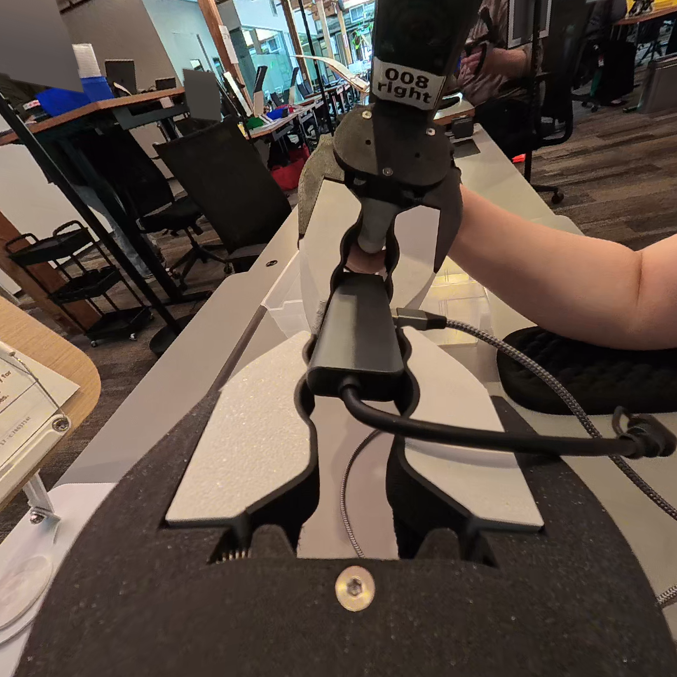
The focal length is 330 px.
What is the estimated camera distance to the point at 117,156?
243.4 cm

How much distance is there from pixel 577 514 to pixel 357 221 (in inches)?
6.72

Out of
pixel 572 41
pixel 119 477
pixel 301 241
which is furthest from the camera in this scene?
pixel 572 41

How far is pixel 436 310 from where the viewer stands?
1.324 feet

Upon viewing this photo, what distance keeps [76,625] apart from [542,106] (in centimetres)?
249.2

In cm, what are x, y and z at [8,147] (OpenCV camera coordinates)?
(-373.5, -216.2, 417.2)

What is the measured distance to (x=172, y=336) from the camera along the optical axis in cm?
211.9

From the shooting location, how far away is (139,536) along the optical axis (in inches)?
2.35

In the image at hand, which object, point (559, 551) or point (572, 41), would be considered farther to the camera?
point (572, 41)

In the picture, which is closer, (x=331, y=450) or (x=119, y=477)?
(x=331, y=450)

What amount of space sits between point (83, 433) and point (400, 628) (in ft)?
7.115

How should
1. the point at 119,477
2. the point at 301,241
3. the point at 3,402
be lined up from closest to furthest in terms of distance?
the point at 301,241 < the point at 3,402 < the point at 119,477

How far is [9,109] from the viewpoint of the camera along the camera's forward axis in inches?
56.69

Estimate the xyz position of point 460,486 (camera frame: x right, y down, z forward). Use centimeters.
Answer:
(2.6, 3.1, 6.5)

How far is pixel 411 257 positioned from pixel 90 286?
8.518ft

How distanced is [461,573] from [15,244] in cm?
315.5

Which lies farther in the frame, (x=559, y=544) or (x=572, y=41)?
(x=572, y=41)

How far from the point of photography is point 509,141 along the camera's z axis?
5.877 ft

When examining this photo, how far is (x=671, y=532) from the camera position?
21.9 cm

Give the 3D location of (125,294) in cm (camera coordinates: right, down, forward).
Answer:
(-192.9, -39.7, 321.2)

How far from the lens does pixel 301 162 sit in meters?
4.493

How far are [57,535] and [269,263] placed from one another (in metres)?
0.717

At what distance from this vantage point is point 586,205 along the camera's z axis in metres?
2.067
